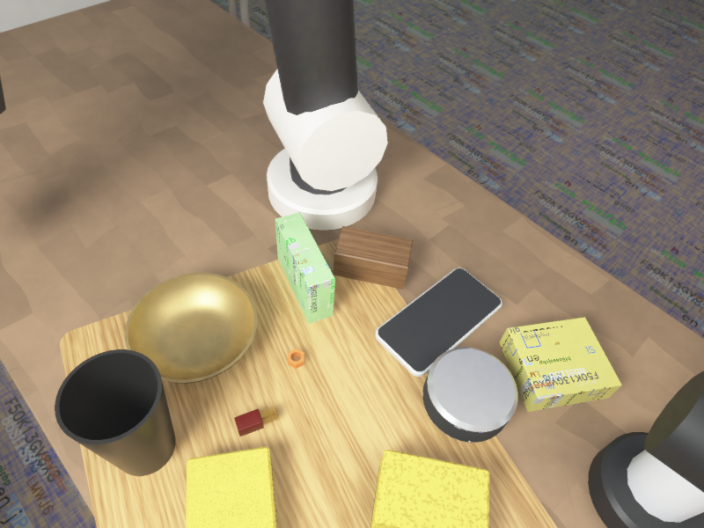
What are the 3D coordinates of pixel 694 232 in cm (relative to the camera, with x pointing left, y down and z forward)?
(-112.9, -10.3, 173.7)

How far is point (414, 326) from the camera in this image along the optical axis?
0.557 metres

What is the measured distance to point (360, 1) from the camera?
259.0 cm

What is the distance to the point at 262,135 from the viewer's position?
75.2cm

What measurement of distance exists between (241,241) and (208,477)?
28.3 centimetres

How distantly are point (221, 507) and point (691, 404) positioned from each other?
1.156ft

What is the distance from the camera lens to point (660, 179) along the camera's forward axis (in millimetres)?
1892

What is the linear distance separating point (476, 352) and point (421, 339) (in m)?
0.062

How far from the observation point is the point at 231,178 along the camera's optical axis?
2.274 feet

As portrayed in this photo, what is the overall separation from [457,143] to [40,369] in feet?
5.539

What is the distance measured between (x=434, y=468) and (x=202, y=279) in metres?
0.296

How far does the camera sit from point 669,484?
39.7 centimetres

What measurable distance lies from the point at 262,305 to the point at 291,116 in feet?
0.670

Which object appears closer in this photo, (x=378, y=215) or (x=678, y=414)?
(x=678, y=414)

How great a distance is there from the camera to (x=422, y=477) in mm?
429

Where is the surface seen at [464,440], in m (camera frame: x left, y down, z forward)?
(-0.103, 0.162, 0.485)

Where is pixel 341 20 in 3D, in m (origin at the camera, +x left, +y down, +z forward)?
(0.009, -0.219, 0.475)

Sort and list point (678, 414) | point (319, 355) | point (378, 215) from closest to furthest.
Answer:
point (678, 414)
point (319, 355)
point (378, 215)

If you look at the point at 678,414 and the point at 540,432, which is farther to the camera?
the point at 540,432

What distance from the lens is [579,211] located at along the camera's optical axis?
176.4cm

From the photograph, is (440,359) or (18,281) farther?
(18,281)

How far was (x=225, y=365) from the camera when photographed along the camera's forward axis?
506mm

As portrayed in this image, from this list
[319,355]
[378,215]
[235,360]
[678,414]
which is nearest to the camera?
[678,414]
